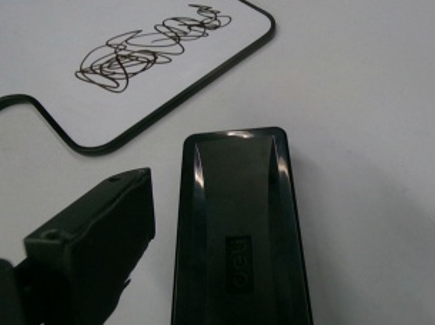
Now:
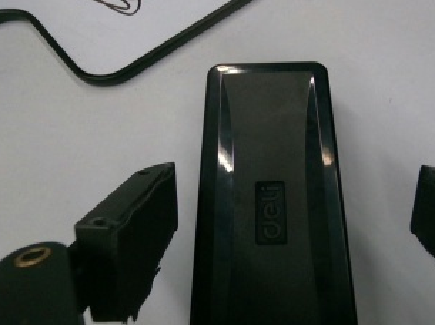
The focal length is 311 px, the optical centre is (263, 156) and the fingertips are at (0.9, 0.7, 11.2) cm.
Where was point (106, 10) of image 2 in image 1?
[98, 90]
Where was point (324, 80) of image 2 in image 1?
[283, 142]
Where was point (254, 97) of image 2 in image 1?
[224, 161]
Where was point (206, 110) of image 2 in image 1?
[182, 174]
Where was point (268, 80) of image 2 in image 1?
[235, 145]
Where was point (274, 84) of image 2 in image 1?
[240, 149]
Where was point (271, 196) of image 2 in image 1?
[239, 249]
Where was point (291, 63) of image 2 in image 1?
[255, 129]
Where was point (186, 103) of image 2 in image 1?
[168, 167]
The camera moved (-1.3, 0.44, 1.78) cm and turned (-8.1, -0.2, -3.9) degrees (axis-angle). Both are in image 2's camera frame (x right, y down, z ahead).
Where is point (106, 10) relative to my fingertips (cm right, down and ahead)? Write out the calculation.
In image 1: (98, 90)
Lens distortion: small
With the camera's turn undone = (98, 90) rotated by (8.1, 0.2, 3.9) degrees = (99, 31)
Parallax in y = 31 − 10 = 21 px
Pixels from centre = 31 − 156 = -125 px
Depth = (focal length × move down − pixels from centre × move ahead) / parallax = (311 × 0.44 − (-125) × 1.78) / 21 = (136.84 − (-222.5)) / 21 = 359.34 / 21 = 17.1 cm
Right of the camera = (x − centre x) × depth / focal length = (106 − 263) × 17.1 / 311 = -8.6 cm
Down from the camera = (y − centre y) × depth / focal length = (10 − 156) × 17.1 / 311 = -8.0 cm
Offset = (right, down, depth) − fingertips = (-8.6, -8.0, 17.1) − (0.9, 0.7, 11.2) = (-9.5, -8.7, 5.9) cm
Between the fingers? no
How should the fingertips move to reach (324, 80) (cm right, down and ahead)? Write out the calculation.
In image 1: (283, 142)
Lens distortion: small
With the camera's turn undone = (283, 142) rotated by (8.1, 0.2, 3.9) degrees = (287, 99)
Parallax in x = 287 − 324 = -37 px
Pixels from centre = 287 − 263 = 24 px
Depth = (focal length × move right − pixels from centre × move ahead) / parallax = (311 × (-1.3) − 24 × 1.78) / (-37) = (-404.3 − 42.72) / (-37) = -447.02 / (-37) = 12.1 cm
Right of the camera = (x − centre x) × depth / focal length = (324 − 263) × 12.1 / 311 = 2.4 cm
Down from the camera = (y − centre y) × depth / focal length = (80 − 156) × 12.1 / 311 = -3.0 cm
Offset = (right, down, depth) − fingertips = (2.4, -3.0, 12.1) − (0.9, 0.7, 11.2) = (1.5, -3.7, 0.9) cm
Between the fingers? no
